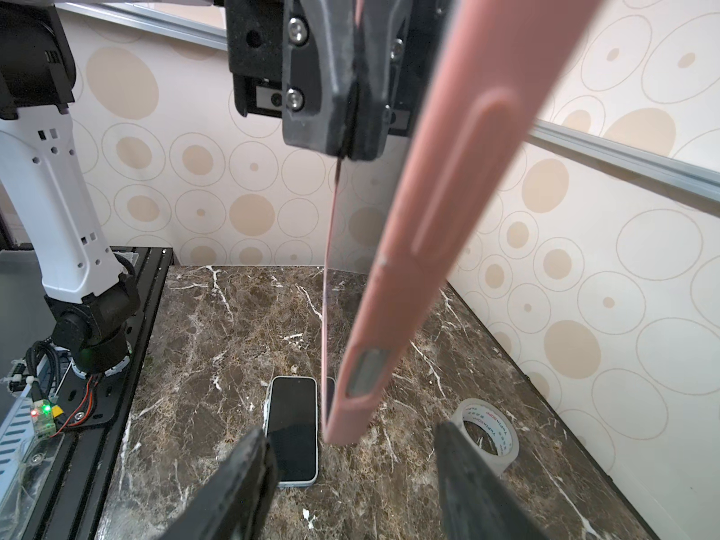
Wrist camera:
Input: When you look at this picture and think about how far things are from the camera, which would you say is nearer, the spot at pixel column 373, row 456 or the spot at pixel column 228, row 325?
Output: the spot at pixel column 373, row 456
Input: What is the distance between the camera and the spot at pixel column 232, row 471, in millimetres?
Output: Close to 73 millimetres.
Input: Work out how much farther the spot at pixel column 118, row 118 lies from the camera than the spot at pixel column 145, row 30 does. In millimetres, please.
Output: By about 78 millimetres.
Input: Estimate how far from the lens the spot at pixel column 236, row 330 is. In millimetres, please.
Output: 560 millimetres or so.
